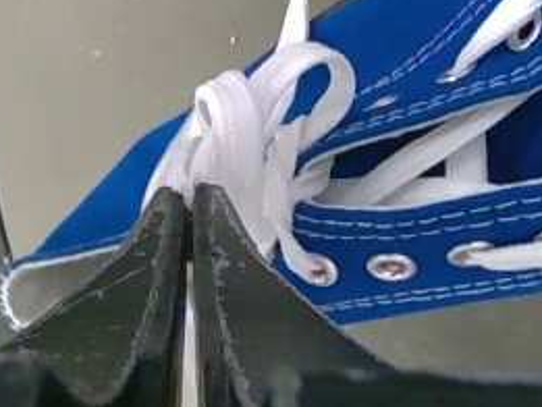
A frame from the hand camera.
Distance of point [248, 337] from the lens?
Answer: Approximately 84 millimetres
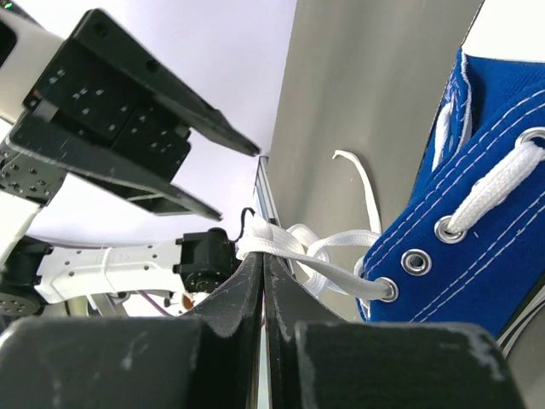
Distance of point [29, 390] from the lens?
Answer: Approximately 29 millimetres
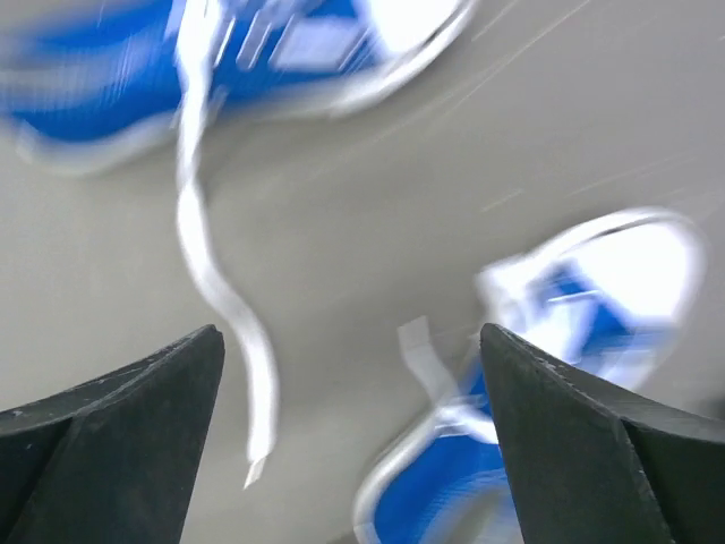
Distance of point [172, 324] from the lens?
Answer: Approximately 275 millimetres
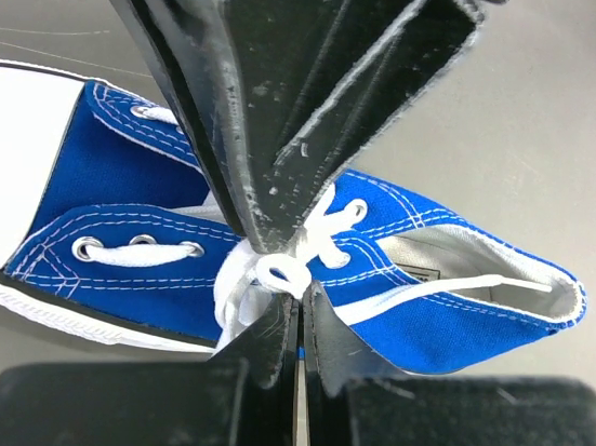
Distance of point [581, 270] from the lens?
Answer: Approximately 272 millimetres
